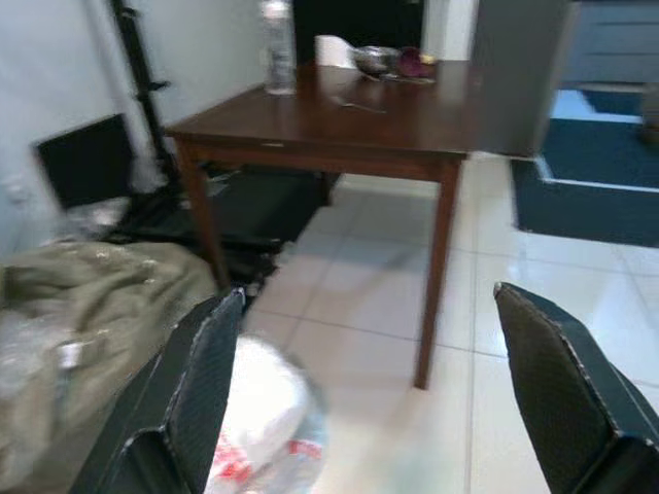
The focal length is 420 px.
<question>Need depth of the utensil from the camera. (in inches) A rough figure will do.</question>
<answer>About 42 inches</answer>
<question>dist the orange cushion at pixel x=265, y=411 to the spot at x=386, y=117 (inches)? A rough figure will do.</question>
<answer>No orange cushion in view, so I can't say.</answer>
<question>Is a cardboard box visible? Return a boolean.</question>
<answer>False</answer>
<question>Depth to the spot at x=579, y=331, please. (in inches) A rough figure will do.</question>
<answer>About 3 inches</answer>
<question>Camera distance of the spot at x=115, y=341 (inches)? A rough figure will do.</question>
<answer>About 30 inches</answer>
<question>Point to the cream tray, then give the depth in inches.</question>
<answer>I can't spot any cream tray.</answer>
